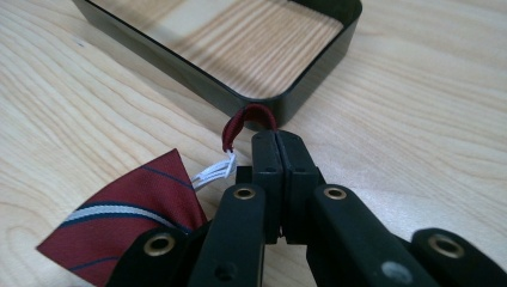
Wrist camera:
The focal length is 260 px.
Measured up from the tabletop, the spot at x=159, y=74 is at 0.0 inches.
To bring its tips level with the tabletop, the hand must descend 1.0 inches.
